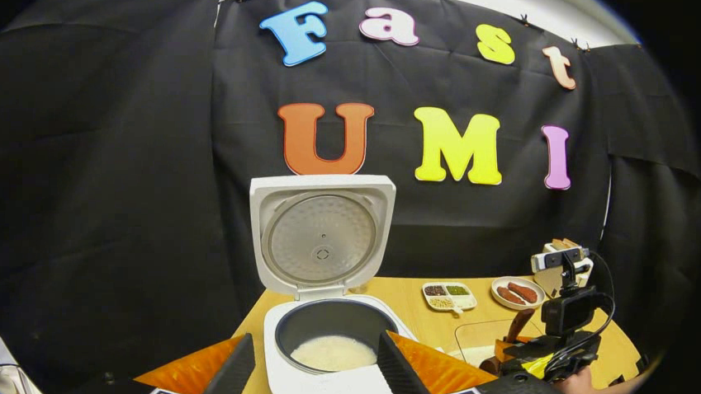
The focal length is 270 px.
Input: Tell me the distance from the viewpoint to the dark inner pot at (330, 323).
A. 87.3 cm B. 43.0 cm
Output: B
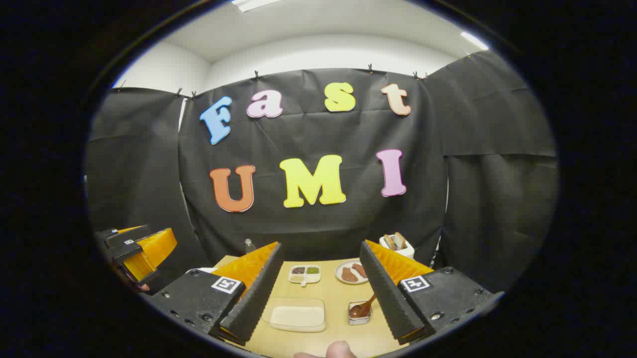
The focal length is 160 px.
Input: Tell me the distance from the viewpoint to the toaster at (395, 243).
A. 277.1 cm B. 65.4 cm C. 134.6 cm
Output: B
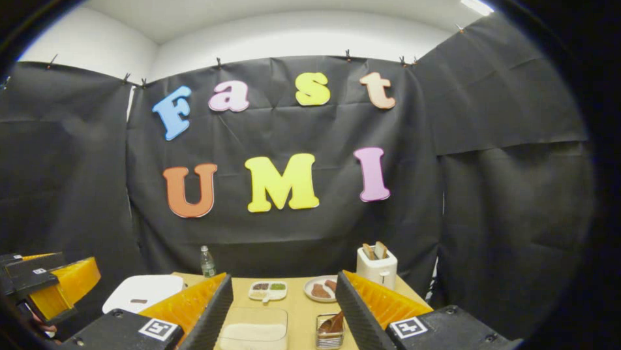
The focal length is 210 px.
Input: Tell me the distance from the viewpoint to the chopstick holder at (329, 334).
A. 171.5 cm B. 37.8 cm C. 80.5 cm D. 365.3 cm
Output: B
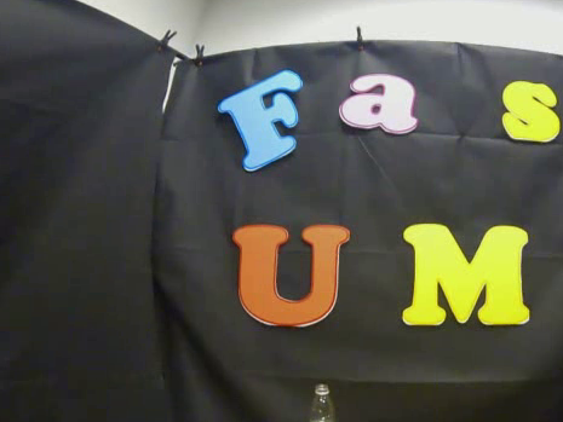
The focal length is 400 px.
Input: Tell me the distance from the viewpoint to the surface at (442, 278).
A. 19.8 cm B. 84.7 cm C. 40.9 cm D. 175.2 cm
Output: B
